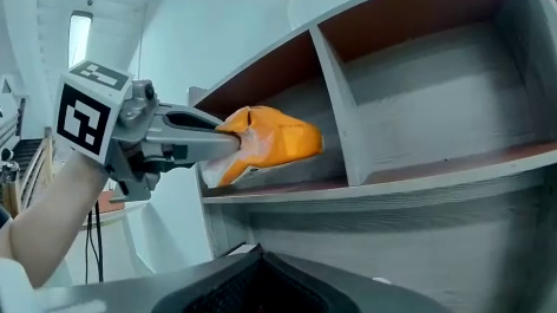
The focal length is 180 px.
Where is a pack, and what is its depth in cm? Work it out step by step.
Location: (269, 137)
Edge pixels: (245, 106), (266, 166)
Span in the image = √((266 − 245)² + (166 − 106)²) = 64 px
Physical span ≈ 7.0 cm
Distance from the camera = focal length × physical span ÷ span in the image = 180 × 7.0 ÷ 64 = 19.7 cm
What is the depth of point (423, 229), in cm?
22.6
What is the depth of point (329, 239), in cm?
33.2
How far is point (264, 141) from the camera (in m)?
0.19
